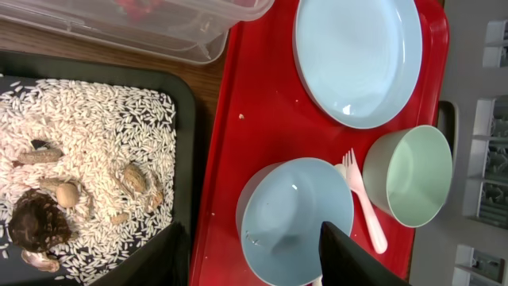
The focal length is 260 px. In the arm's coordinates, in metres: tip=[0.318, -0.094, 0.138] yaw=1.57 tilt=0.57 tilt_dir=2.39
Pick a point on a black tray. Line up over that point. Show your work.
Black tray: at (155, 266)
Spot straight below the gripper: (189, 174)
Offset right in the image ≈ -0.034 m
Offset up in the image ≈ 0.002 m
Image right, in the arm's axes = (cos(yaw), sin(yaw)) = (cos(1.57), sin(1.57)) = (0.001, 1.000)
Image up, in the arm's axes = (-sin(yaw), cos(yaw)) = (-1.000, 0.001)
Move = offset right × image right + offset up × image up = -0.034 × (0.001, 1.000) + 0.002 × (-1.000, 0.001) = (-0.002, -0.034) m
Goal = tip + move = (0.318, -0.094) + (-0.002, -0.034) = (0.316, -0.128) m
Distance to move = √((-0.002)² + (-0.034)²) = 0.034 m
Lined up before the move (within 0.02 m)? 0.034 ≥ 0.02, so no
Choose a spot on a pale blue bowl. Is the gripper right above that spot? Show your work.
Pale blue bowl: at (295, 197)
Spot straight below the gripper: (189, 174)
Offset right in the image ≈ 0.112 m
Offset up in the image ≈ -0.033 m
Image right, in the arm's axes = (cos(yaw), sin(yaw)) = (cos(1.57), sin(1.57)) = (0.001, 1.000)
Image up, in the arm's axes = (-sin(yaw), cos(yaw)) = (-1.000, 0.001)
Move = offset right × image right + offset up × image up = 0.112 × (0.001, 1.000) + (-0.033) × (-1.000, 0.001) = (0.033, 0.112) m
Goal = tip + move = (0.318, -0.094) + (0.033, 0.112) = (0.351, 0.018) m
Distance to move = √(0.033² + 0.112²) = 0.117 m
Lined up (within 0.02 m)? 0.117 ≥ 0.02, so no
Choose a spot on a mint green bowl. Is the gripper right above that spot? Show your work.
Mint green bowl: at (408, 170)
Spot straight below the gripper: (189, 174)
Offset right in the image ≈ 0.292 m
Offset up in the image ≈ -0.014 m
Image right, in the arm's axes = (cos(yaw), sin(yaw)) = (cos(1.57), sin(1.57)) = (0.001, 1.000)
Image up, in the arm's axes = (-sin(yaw), cos(yaw)) = (-1.000, 0.001)
Move = offset right × image right + offset up × image up = 0.292 × (0.001, 1.000) + (-0.014) × (-1.000, 0.001) = (0.014, 0.292) m
Goal = tip + move = (0.318, -0.094) + (0.014, 0.292) = (0.332, 0.198) m
Distance to move = √(0.014² + 0.292²) = 0.292 m
Lined up (within 0.02 m)? 0.292 ≥ 0.02, so no
